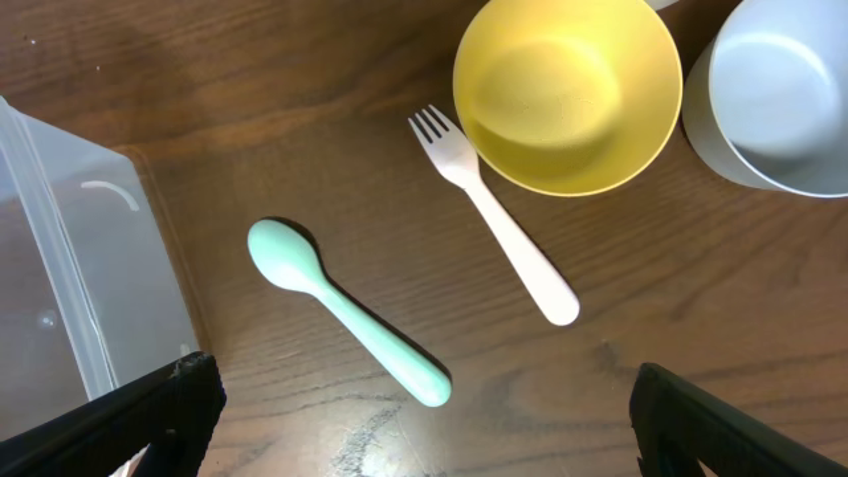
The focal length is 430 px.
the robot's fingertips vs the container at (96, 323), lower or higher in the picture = Lower.
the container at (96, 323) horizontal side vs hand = Left.
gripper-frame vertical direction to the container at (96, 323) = Down.
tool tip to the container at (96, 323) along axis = 7.2 cm.
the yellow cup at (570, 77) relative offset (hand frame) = Right: 9.2 cm, up: 5.1 cm, forward: 21.3 cm.
